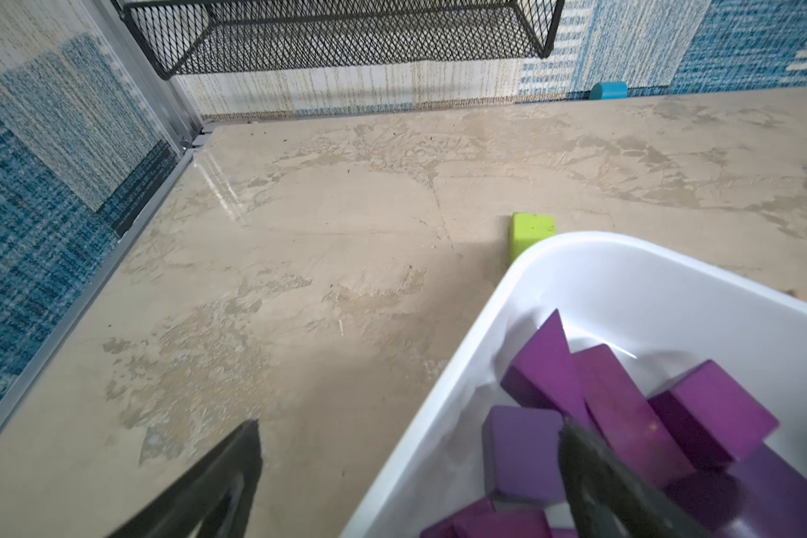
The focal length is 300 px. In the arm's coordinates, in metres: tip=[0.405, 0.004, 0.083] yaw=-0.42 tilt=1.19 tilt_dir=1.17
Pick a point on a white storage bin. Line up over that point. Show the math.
White storage bin: pixel (675, 313)
Where the gripper would land: (410, 432)
Error right in the image ≈ 0.123 m
Error up in the image ≈ 0.051 m
Image right, in the arm's axes = (cos(yaw), sin(yaw)) = (cos(-0.42), sin(-0.42)) = (0.913, -0.408)
Image up, in the arm's axes = (-sin(yaw), cos(yaw)) = (0.408, 0.913)
Move = error right × image right + error up × image up = 0.123 × (0.913, -0.408) + 0.051 × (0.408, 0.913) = (0.133, -0.004) m
New position = tip + move = (0.405, 0.004) + (0.133, -0.004) = (0.538, 0.000) m
Length of the move = √(0.133² + (-0.004)²) = 0.133 m
Already lined up (within 0.02 m)? 0.133 ≥ 0.02, so no
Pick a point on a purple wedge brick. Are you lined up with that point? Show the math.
Purple wedge brick: pixel (540, 379)
Where the gripper would land: (410, 432)
Error right in the image ≈ 0.058 m
Error up in the image ≈ 0.028 m
Image right, in the arm's axes = (cos(yaw), sin(yaw)) = (cos(-0.42), sin(-0.42)) = (0.913, -0.408)
Image up, in the arm's axes = (-sin(yaw), cos(yaw)) = (0.408, 0.913)
Move = error right × image right + error up × image up = 0.058 × (0.913, -0.408) + 0.028 × (0.408, 0.913) = (0.064, 0.002) m
New position = tip + move = (0.405, 0.004) + (0.064, 0.002) = (0.469, 0.006) m
Length of the move = √(0.064² + 0.002²) = 0.064 m
Lined up (within 0.02 m)? 0.064 ≥ 0.02, so no
